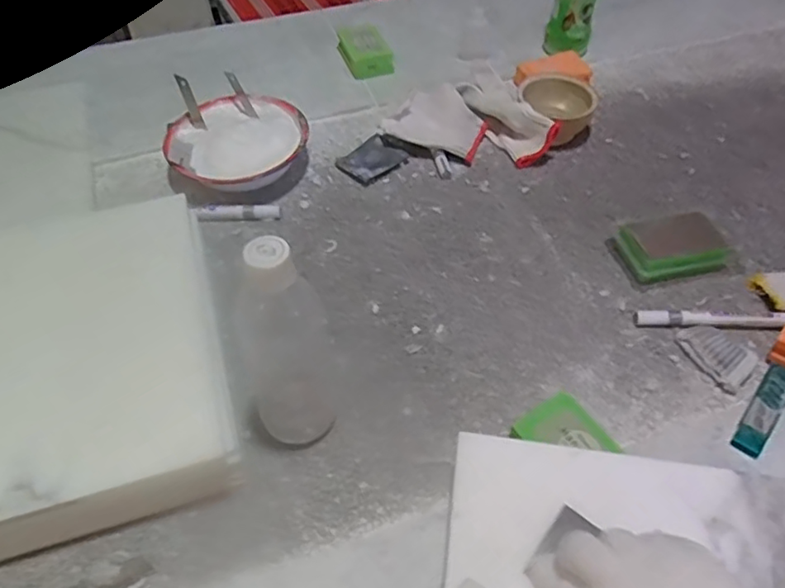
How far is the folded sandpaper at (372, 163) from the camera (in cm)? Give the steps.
Endpoints: (335, 165), (408, 155)
True size ≈ 9.2 cm
Size in the image = √((408 − 335)² + (165 − 155)²) = 74 px
Focal length ≈ 600 px
Depth = focal length × true size ÷ size in the image = 600 × 9.2 ÷ 74 = 74.6 cm
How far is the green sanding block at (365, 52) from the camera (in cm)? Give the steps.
Endpoints: (338, 52), (392, 52)
True size ≈ 7.9 cm
Size in the image = 392 − 338 = 54 px
Depth = focal length × true size ÷ size in the image = 600 × 7.9 ÷ 54 = 87.8 cm
